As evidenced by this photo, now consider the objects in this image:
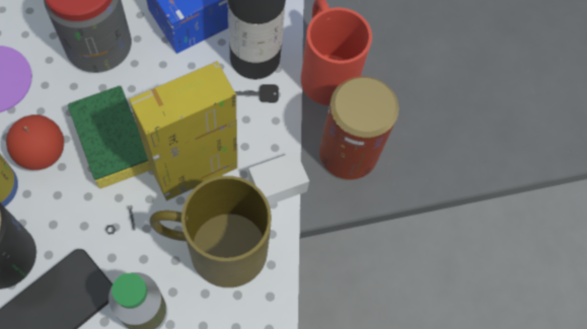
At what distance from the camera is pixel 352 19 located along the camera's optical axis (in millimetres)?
775

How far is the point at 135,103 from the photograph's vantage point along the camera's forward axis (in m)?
0.620

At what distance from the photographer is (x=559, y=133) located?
83.6cm

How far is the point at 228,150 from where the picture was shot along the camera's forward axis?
0.733 m

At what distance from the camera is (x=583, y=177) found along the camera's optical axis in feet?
2.738

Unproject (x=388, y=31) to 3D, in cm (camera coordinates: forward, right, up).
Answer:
(87.4, 11.4, 16.0)

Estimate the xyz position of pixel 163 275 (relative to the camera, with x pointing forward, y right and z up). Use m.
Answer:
(0.741, -0.136, -0.117)

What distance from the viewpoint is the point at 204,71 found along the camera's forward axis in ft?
2.089

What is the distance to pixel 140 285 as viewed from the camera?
62.5 centimetres

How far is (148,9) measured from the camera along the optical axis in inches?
33.91
